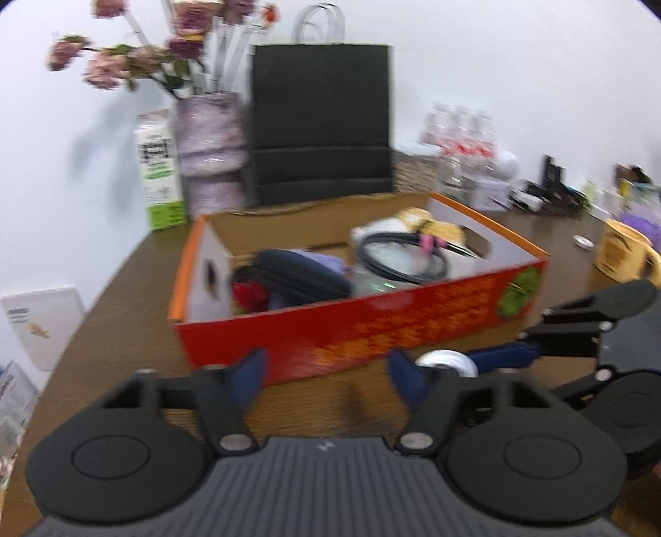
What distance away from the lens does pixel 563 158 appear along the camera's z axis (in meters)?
0.72

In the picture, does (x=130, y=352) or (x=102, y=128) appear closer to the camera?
(x=130, y=352)

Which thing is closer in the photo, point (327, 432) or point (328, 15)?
point (327, 432)

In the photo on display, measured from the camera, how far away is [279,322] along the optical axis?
0.18 m

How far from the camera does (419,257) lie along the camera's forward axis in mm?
292

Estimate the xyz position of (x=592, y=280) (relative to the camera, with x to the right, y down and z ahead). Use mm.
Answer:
(398, 7, 337)

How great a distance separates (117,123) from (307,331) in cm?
65.9

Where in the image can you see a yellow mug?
(620, 252)

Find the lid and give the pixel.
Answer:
(444,362)

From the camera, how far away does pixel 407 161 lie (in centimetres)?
55.6

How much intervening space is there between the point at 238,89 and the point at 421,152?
0.39m

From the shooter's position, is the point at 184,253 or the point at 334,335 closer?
the point at 334,335

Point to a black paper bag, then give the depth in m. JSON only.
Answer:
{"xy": [322, 124], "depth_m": 0.499}

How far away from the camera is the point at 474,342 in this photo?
251 millimetres

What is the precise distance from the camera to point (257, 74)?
1.434 ft

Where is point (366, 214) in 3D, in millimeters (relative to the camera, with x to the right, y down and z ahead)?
(52, -85, 418)

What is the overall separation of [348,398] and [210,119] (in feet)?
1.56

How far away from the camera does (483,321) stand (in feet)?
0.83

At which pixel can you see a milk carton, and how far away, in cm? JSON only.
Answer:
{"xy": [159, 174], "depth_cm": 49.3}

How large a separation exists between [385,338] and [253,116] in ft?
1.44

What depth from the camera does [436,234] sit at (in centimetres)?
34.8
